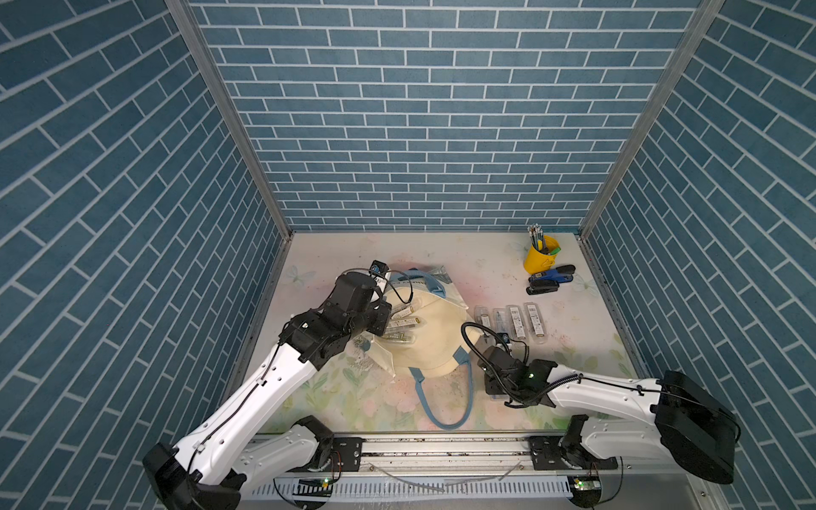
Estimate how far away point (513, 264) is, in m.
1.154
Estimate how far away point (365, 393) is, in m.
0.849
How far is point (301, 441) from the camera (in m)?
0.605
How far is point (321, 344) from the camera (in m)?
0.473
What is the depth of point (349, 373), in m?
0.886
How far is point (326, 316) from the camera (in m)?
0.538
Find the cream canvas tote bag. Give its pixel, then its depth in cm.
(447, 339), 92.3 cm
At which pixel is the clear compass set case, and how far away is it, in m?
(482, 314), 0.993 m
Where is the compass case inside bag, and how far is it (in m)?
(395, 324), 0.933 m
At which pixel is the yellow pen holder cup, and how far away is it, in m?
(536, 262), 1.046 m
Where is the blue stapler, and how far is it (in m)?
(565, 272), 1.076 m
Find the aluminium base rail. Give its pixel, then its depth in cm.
(282, 473), 72.3 cm
